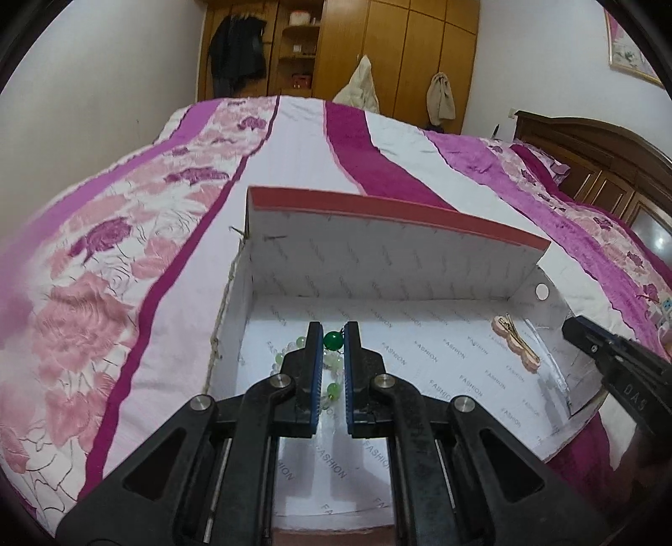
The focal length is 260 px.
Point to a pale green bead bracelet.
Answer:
(290, 350)

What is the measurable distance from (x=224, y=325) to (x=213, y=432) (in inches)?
2.31

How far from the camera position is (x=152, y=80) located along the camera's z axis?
1.333m

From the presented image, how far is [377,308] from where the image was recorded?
8.08 inches

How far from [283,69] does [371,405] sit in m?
3.063

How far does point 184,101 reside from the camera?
1.994 meters

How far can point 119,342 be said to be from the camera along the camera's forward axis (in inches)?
5.28

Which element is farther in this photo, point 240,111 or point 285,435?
point 240,111

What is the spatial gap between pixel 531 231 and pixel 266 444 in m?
0.598

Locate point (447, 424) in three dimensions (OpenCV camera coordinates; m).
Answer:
(0.034, 0.047, 0.061)

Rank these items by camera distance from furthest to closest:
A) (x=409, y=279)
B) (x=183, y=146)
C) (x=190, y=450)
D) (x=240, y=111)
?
1. (x=240, y=111)
2. (x=183, y=146)
3. (x=409, y=279)
4. (x=190, y=450)

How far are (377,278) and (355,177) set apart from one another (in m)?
0.333

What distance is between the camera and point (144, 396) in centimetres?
11.1

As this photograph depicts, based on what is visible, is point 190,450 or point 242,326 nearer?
point 190,450

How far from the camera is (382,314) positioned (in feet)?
0.656

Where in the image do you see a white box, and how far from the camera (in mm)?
(390, 269), 198 mm

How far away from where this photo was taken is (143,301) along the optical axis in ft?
0.513

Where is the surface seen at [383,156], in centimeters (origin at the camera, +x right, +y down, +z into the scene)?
(15.9, -34.4, 73.8)

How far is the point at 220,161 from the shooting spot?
1.532 feet
